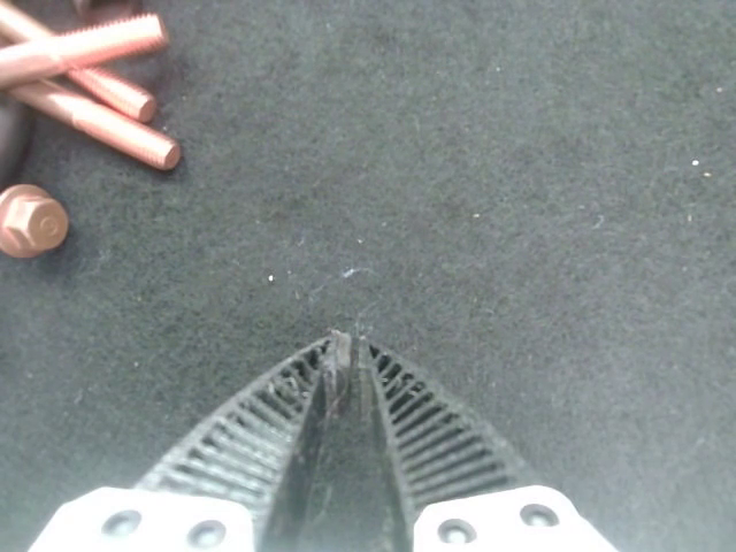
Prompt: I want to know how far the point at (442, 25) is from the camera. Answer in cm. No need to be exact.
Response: Roughly 15 cm.

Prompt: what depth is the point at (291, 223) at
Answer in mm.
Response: 148 mm or so.

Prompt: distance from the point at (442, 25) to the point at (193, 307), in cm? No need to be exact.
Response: Close to 11 cm.

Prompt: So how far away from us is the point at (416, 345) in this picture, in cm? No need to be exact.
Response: Its depth is about 14 cm.

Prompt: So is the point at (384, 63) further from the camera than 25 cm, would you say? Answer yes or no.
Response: No

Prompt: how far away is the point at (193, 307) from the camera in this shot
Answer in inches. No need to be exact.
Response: Approximately 6 in.

